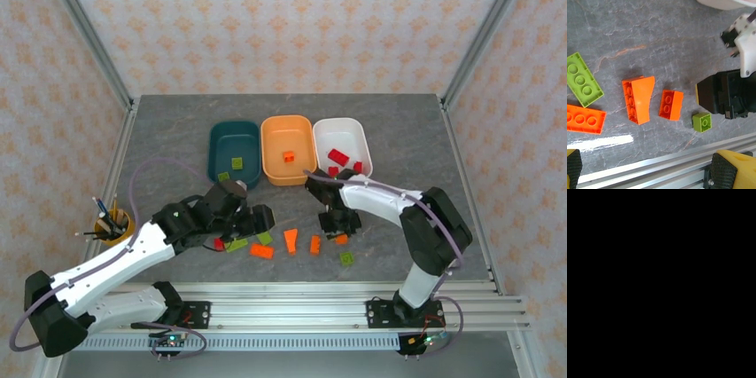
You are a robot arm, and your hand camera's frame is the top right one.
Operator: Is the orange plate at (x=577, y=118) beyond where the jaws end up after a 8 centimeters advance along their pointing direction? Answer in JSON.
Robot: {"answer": true}
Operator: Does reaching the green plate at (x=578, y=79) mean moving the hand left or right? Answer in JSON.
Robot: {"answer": "left"}
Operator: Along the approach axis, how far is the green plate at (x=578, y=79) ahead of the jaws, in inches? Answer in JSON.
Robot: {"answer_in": 5.2}
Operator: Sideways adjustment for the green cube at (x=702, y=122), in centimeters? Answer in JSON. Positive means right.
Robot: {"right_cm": 10.9}
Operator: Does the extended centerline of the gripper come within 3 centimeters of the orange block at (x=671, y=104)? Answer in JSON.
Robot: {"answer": false}
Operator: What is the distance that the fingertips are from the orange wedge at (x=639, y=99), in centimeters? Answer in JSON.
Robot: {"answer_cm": 15.1}
